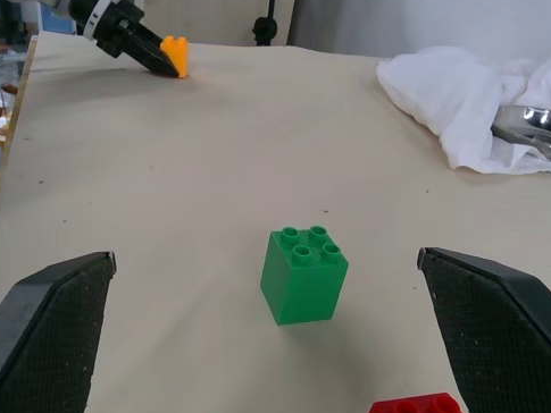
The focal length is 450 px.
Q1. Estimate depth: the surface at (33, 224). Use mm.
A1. The camera sees the surface at (33, 224) at a depth of 272 mm.

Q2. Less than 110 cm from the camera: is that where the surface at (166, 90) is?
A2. Yep.

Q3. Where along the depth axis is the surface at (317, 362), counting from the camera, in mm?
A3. The surface at (317, 362) has a depth from the camera of 216 mm.

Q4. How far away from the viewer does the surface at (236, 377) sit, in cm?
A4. The surface at (236, 377) appears at a camera distance of 19.9 cm.

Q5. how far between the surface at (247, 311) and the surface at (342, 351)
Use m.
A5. The real-world distance between the surface at (247, 311) and the surface at (342, 351) is approximately 0.053 m.

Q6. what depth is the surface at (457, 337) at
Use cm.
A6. In this image, the depth of the surface at (457, 337) is roughly 8.9 cm.

